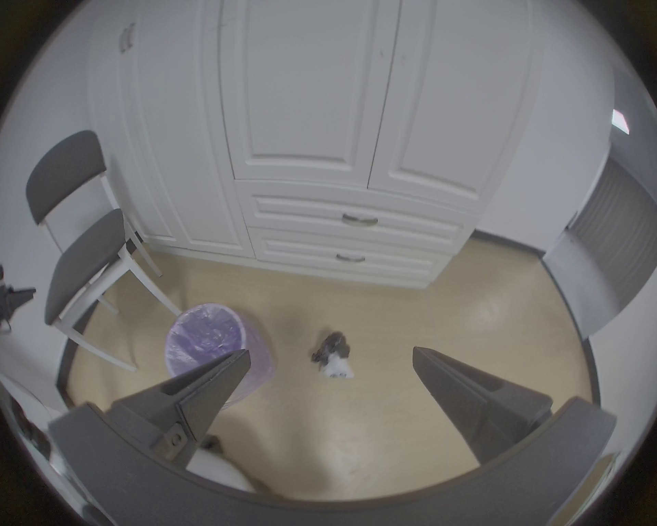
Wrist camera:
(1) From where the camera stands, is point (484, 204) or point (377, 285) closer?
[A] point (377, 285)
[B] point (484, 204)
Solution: [B]
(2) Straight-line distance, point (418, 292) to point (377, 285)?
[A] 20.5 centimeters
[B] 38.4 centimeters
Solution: [A]
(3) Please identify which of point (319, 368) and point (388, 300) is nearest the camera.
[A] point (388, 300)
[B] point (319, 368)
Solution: [B]
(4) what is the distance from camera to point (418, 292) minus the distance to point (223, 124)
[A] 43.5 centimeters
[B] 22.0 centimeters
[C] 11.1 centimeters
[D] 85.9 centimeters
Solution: [A]
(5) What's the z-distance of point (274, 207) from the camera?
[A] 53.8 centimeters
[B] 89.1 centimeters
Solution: [A]
